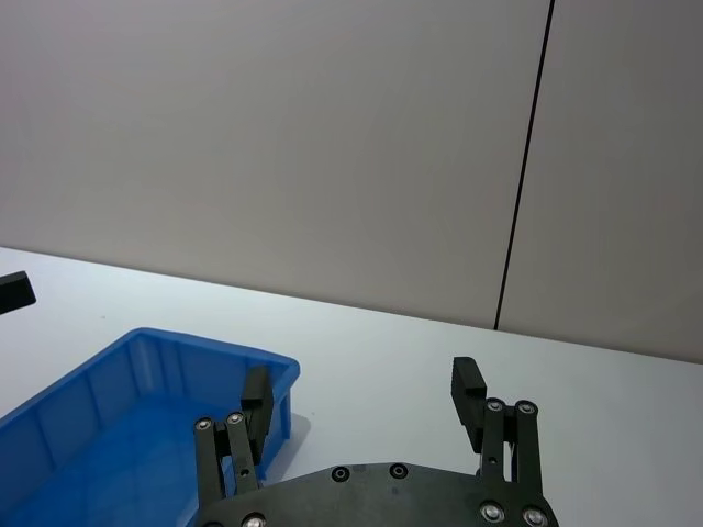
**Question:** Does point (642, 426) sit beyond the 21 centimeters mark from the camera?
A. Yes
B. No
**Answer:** A

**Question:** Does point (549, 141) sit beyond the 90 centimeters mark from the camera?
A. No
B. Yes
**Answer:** A

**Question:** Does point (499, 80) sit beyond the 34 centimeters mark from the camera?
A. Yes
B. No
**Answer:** A

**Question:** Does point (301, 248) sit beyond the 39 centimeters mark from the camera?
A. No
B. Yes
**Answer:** B

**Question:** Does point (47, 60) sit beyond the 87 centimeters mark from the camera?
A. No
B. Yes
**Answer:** A

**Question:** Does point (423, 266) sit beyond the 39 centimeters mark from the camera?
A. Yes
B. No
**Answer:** A

